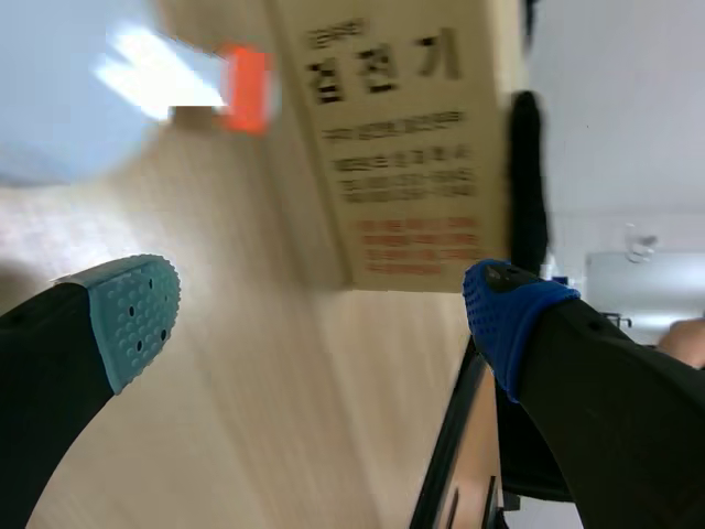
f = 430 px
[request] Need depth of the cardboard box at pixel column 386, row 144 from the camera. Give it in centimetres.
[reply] Around 22.1 centimetres.
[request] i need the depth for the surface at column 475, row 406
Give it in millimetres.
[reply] Roughly 596 millimetres.
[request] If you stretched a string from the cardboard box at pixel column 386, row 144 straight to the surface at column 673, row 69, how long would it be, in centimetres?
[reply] My estimate is 145.9 centimetres.
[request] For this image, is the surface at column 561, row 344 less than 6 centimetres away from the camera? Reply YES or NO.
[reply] NO
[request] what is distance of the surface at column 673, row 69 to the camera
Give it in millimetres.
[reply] 1246 millimetres or so.
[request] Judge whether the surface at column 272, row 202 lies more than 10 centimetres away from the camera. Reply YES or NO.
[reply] YES
